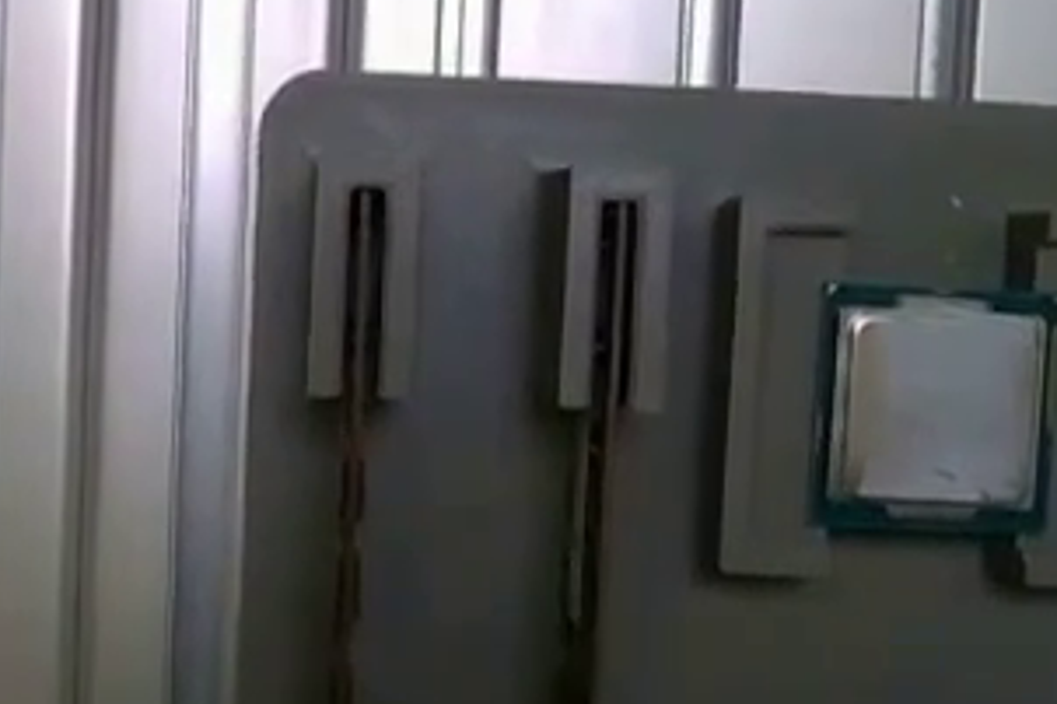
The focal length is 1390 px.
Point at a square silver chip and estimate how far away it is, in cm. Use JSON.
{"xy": [939, 380], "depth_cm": 20.7}
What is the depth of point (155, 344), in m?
0.225
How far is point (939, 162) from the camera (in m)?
0.216
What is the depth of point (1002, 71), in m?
0.224
